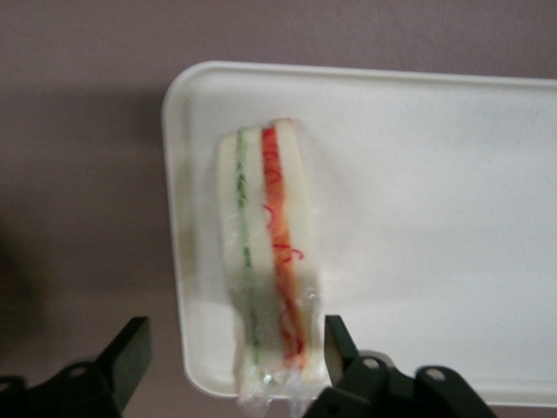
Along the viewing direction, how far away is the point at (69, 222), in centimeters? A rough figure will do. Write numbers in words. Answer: Twenty-four centimetres
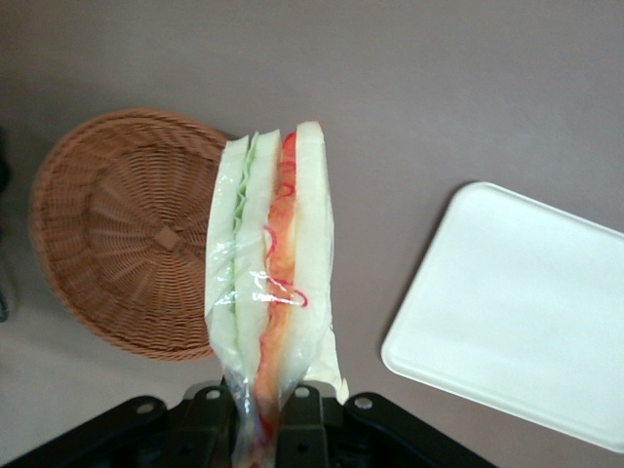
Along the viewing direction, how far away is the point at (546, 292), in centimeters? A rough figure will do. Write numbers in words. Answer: Forty-six centimetres
